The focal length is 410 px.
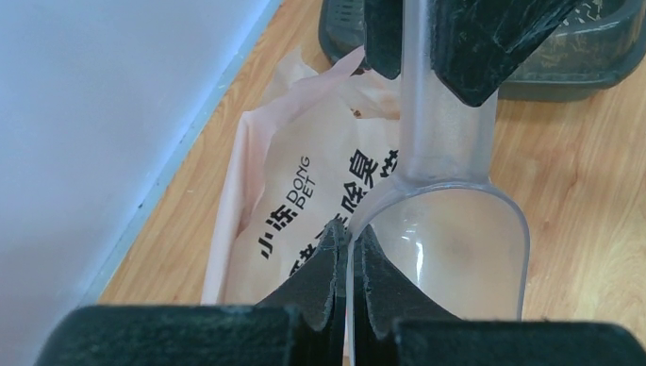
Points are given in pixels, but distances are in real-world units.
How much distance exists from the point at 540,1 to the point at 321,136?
0.609ft

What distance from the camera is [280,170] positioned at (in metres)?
0.222

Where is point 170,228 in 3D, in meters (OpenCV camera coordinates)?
(-0.190, 0.057, 0.526)

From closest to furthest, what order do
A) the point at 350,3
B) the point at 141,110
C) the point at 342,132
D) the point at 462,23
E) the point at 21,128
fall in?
the point at 462,23, the point at 342,132, the point at 21,128, the point at 350,3, the point at 141,110

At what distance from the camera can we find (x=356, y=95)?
0.265 metres

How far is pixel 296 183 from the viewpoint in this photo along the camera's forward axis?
233 mm

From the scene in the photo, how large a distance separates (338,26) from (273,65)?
138mm

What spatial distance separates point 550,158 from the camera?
1.399ft

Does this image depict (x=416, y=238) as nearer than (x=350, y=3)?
Yes

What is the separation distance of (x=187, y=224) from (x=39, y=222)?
151 millimetres

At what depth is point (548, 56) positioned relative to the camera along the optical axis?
375mm

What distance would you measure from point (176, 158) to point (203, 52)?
14.9cm

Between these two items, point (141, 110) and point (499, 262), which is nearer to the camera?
point (499, 262)

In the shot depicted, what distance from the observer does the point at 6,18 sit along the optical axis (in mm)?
371

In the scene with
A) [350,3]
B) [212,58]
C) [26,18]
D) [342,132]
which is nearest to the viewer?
[342,132]

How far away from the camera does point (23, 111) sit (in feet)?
1.338

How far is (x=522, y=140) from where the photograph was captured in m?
0.442

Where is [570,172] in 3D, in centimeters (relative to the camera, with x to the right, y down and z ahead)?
(26.4, -1.2, 41.5)

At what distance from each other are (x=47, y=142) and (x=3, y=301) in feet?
0.584

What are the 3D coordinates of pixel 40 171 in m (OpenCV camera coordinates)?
(-0.291, -0.012, 0.441)

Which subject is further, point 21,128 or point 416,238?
point 21,128

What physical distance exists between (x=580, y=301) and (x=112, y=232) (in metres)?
0.550

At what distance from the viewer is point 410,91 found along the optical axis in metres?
0.106
